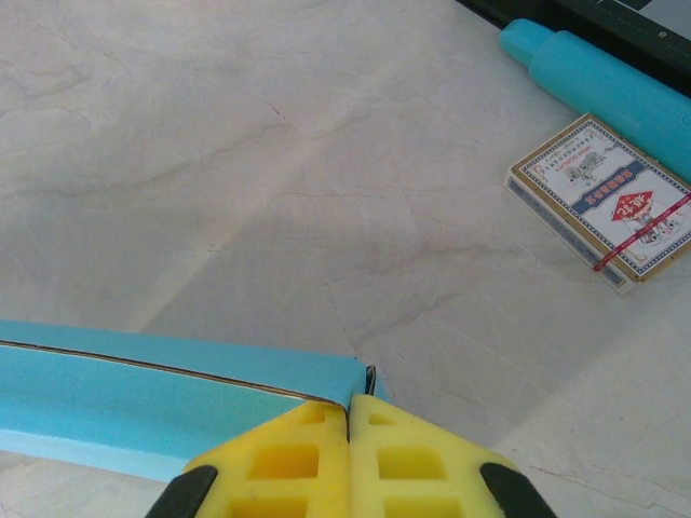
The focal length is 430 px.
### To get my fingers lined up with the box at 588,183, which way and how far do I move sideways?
Right: 13.0 cm

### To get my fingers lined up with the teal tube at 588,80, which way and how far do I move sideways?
Right: 13.9 cm

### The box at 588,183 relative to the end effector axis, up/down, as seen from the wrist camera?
Up: 1.0 cm

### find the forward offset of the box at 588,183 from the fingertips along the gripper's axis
15.2 cm

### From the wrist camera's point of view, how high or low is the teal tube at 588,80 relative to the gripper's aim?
Up: 5.9 cm

